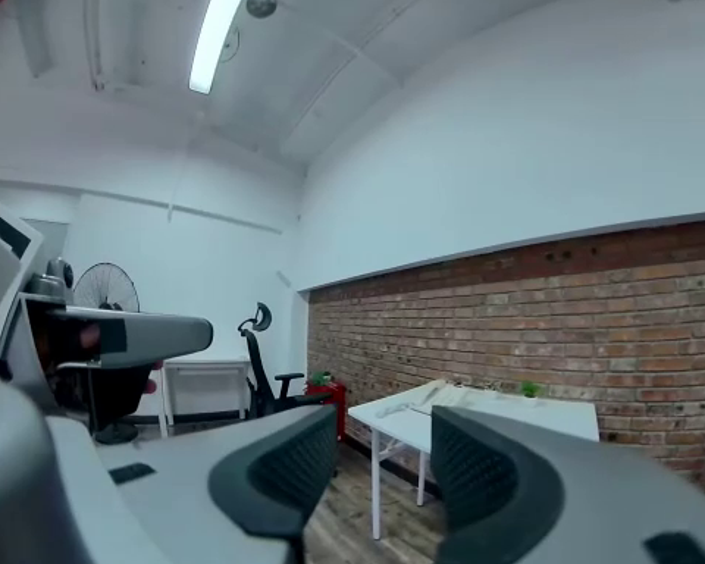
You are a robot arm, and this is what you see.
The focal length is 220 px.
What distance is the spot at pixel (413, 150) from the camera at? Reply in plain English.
About 1.32 m from the camera.
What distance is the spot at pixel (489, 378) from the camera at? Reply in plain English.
About 0.86 m from the camera.
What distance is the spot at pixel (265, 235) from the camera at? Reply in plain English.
About 2.47 m from the camera.
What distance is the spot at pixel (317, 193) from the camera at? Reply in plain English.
About 2.42 m from the camera.
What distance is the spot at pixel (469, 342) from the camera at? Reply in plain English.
About 0.98 m from the camera.
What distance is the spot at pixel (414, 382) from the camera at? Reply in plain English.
About 1.20 m from the camera.
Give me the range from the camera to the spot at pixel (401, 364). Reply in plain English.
1.31 m from the camera.
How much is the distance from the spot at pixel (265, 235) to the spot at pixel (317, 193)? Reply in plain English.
roughly 0.76 m
